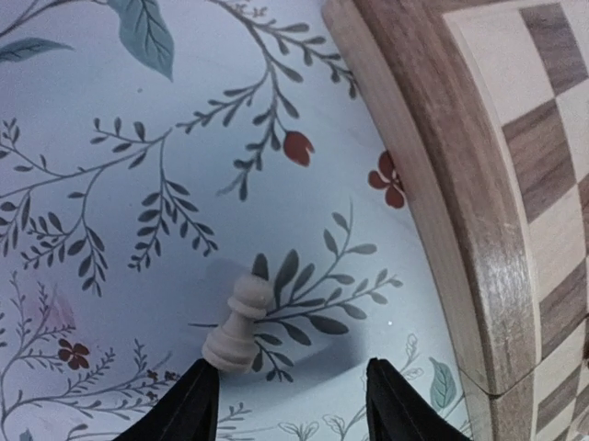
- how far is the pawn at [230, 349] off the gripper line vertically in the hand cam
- 0.9 cm up
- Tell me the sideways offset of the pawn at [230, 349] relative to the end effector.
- 2.0 cm to the left
